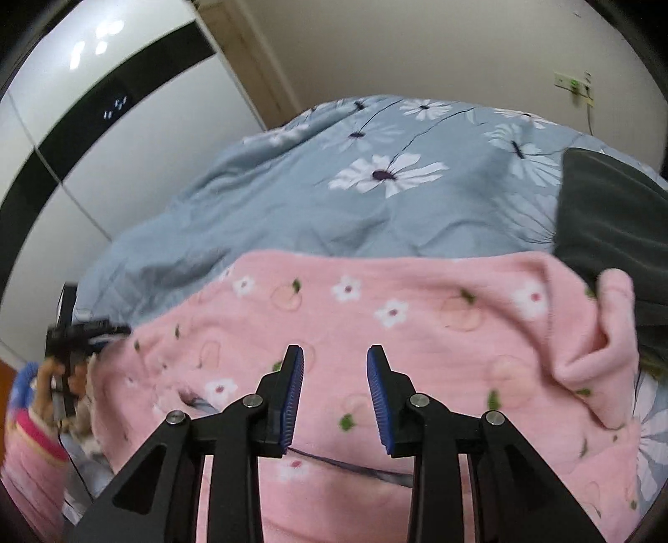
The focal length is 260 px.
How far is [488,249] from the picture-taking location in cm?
22.4

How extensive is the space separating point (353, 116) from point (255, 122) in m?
0.846

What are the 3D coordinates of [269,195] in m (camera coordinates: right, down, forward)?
(-0.147, -0.214, 0.551)

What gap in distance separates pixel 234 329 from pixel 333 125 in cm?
66.0

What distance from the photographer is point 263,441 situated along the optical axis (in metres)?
0.067

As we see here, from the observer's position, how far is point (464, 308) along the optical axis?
0.195 m

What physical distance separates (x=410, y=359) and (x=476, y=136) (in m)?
0.484

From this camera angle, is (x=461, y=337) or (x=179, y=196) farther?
(x=179, y=196)

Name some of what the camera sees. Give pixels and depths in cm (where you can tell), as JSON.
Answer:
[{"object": "wall socket", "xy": [572, 82]}, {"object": "black band", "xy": [105, 105]}, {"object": "pink fleece garment", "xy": [418, 334], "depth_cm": 20.6}, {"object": "blue bed cover", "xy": [334, 209], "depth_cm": 34.2}]

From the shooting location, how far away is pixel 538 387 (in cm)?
12.7

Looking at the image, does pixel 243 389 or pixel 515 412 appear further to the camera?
pixel 243 389

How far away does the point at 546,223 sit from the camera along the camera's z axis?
252 mm

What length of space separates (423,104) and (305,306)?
701mm

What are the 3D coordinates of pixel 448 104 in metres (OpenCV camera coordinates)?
(0.322, -0.517, 0.533)

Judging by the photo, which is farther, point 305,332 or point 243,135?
point 243,135

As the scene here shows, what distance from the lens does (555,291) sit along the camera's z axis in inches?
5.13

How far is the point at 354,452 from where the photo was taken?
5.91 inches

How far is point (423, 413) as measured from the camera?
0.072m
